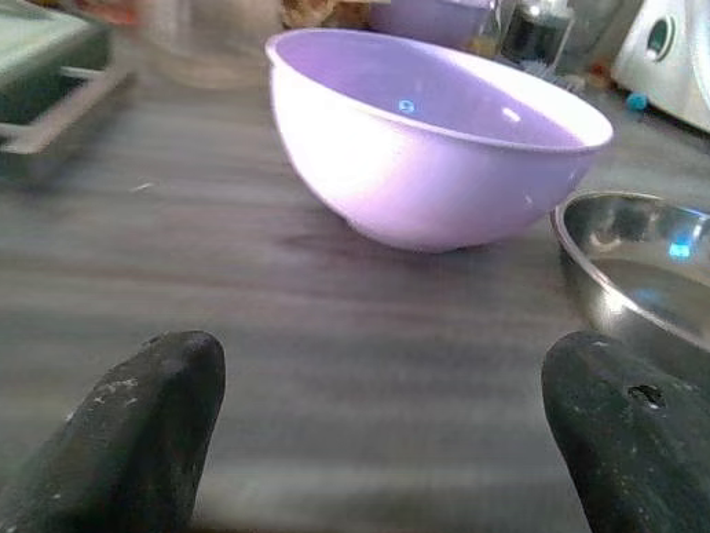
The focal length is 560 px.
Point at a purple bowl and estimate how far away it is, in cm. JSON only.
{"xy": [429, 153], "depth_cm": 18.3}
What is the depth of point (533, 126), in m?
0.26
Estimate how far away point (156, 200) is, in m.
0.23
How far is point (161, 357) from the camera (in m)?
0.08
